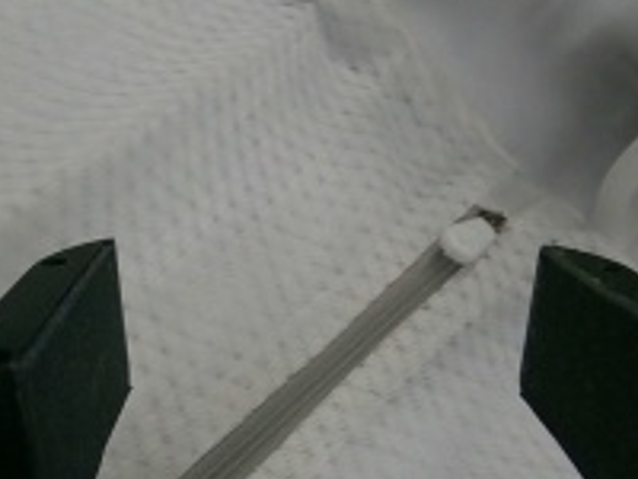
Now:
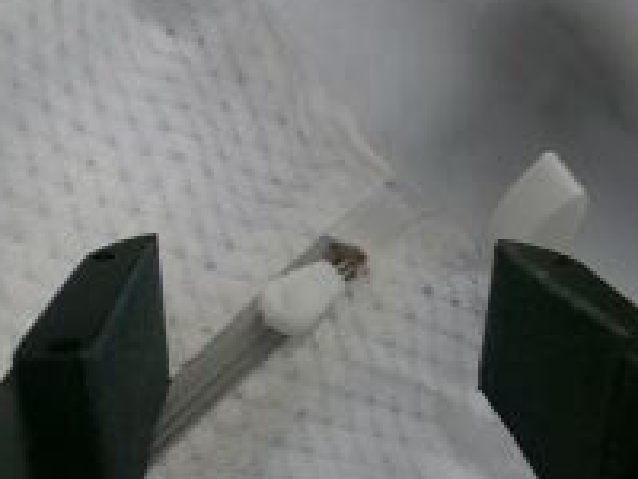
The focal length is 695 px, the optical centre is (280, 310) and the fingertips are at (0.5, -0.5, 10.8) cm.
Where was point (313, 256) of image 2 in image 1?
[471, 216]
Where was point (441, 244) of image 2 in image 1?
[559, 213]
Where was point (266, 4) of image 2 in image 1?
[423, 46]
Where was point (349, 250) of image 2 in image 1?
[493, 215]
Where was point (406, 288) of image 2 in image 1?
[539, 241]
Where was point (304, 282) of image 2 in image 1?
[469, 230]
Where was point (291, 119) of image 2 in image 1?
[444, 127]
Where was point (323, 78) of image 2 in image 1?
[465, 98]
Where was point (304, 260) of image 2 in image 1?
[465, 218]
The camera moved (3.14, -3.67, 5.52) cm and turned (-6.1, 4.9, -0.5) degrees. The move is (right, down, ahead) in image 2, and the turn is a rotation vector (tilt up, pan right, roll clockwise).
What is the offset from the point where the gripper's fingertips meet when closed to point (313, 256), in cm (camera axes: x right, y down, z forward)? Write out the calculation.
Same point in image 1: (471, 216)
Lens distortion: small
Without the rotation = (471, 216) rotated by (6.1, -4.9, 0.5) degrees = (413, 143)
Shift in y = 143 - 256 = -113 px
Pixels from centre = 143 - 310 = -167 px
Depth = (focal length * move down - pixels from centre * move ahead) / shift = (695 * (-3.67) - (-167) * 5.52) / (-113) = (-2550.65 - (-921.84)) / (-113) = -1628.81 / (-113) = 14.4 cm
Right of the camera = (x - centre x) * depth / focal length = (313 - 280) * 14.4 / 695 = 0.7 cm
Down from the camera = (y - centre y) * depth / focal length = (256 - 310) * 14.4 / 695 = -1.1 cm
From the fingertips = (right, down, depth) - fingertips = (0.7, -1.1, 14.4) - (0.5, -0.5, 10.8) = (0.2, -0.6, 3.6) cm
Is that point where the fingertips would close? no
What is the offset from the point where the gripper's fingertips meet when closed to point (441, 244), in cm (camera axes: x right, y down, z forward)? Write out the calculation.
Same point in image 1: (559, 213)
Lens distortion: small
Without the rotation = (559, 213) rotated by (6.1, -4.9, 0.5) degrees = (498, 142)
Shift in y = 142 - 244 = -102 px
Pixels from centre = 142 - 310 = -168 px
Depth = (focal length * move down - pixels from centre * move ahead) / shift = (695 * (-3.67) - (-168) * 5.52) / (-102) = (-2550.65 - (-927.36)) / (-102) = -1623.29 / (-102) = 15.9 cm
Right of the camera = (x - centre x) * depth / focal length = (441 - 280) * 15.9 / 695 = 3.7 cm
Down from the camera = (y - centre y) * depth / focal length = (244 - 310) * 15.9 / 695 = -1.5 cm
From the fingertips = (right, down, depth) - fingertips = (3.7, -1.5, 15.9) - (0.5, -0.5, 10.8) = (3.2, -1.0, 5.1) cm
Is that point where the fingertips would close? no
